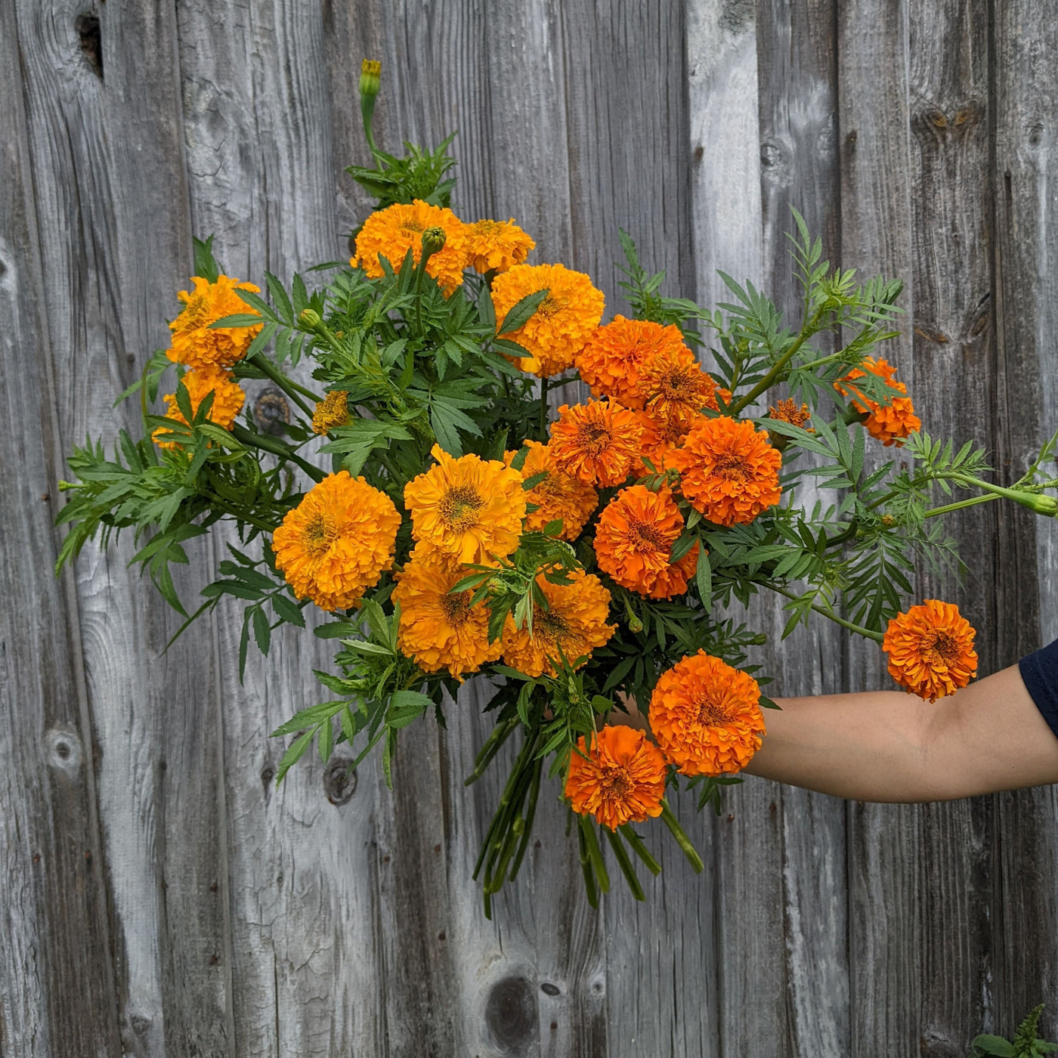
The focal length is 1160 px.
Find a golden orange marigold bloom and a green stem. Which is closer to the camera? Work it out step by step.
Golden orange marigold bloom: pixel (336, 541), depth: about 68.7 cm
Green stem: pixel (830, 615), depth: about 77.7 cm
Comparison: 68.7 < 77.7
Closer: golden orange marigold bloom
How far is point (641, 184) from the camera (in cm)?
107.6
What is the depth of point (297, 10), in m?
1.043
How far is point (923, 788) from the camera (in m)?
0.878
